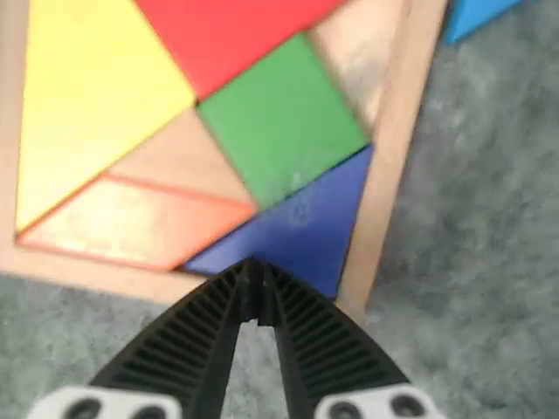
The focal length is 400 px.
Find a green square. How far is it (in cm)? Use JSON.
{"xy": [279, 118], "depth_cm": 11.3}
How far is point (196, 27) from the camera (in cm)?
11.0
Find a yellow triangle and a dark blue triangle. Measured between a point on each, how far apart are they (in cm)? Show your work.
Yellow triangle: at (97, 88), depth ≈ 11.3 cm
Dark blue triangle: at (302, 232), depth ≈ 12.0 cm
Gap across the image ≈ 7.2 cm
Depth gap = 12.0 − 11.3 = 0.7 cm
Total distance = √(gap across the image² + depth gap²) = √(7.2² + 0.7²) = 7.2 cm
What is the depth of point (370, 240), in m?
0.119
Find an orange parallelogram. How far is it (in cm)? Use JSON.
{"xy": [132, 223], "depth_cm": 12.2}
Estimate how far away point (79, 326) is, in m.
0.138
